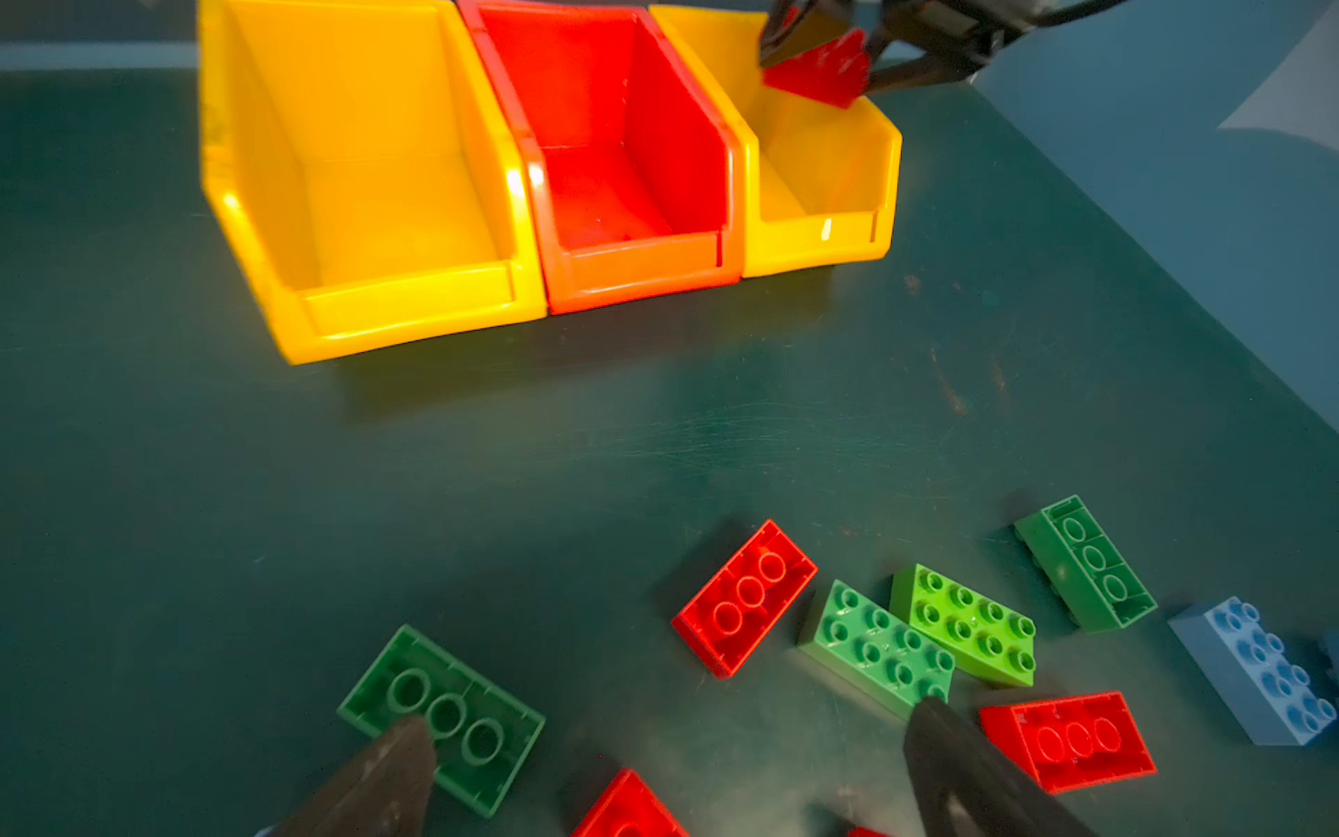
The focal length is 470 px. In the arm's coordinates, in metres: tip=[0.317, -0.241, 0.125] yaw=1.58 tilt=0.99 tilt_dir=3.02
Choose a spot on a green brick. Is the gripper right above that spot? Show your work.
Green brick: pixel (465, 697)
Where the gripper would land: (598, 734)
Offset right in the image ≈ -0.051 m
Offset up in the image ≈ 0.011 m
Image right, in the arm's axes = (cos(yaw), sin(yaw)) = (cos(1.58), sin(1.58)) = (-0.009, 1.000)
Image up, in the arm's axes = (-sin(yaw), cos(yaw)) = (-1.000, -0.009)
Move = offset right × image right + offset up × image up = -0.051 × (-0.009, 1.000) + 0.011 × (-1.000, -0.009) = (-0.011, -0.051) m
Goal = tip + move = (0.317, -0.241) + (-0.011, -0.051) = (0.306, -0.292) m
Length of the move = √((-0.011)² + (-0.051)²) = 0.052 m
Lined up (within 0.02 m)? 0.052 ≥ 0.02, so no
